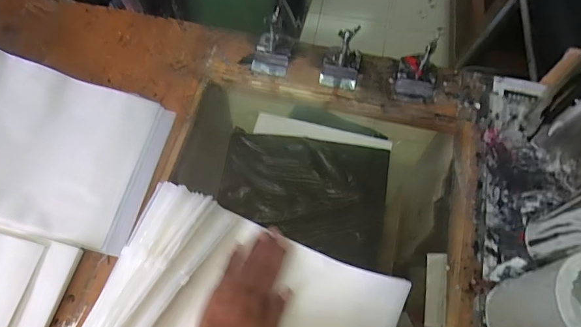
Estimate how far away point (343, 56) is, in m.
0.608
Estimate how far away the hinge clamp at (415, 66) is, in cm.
61.7
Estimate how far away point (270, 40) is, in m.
0.625
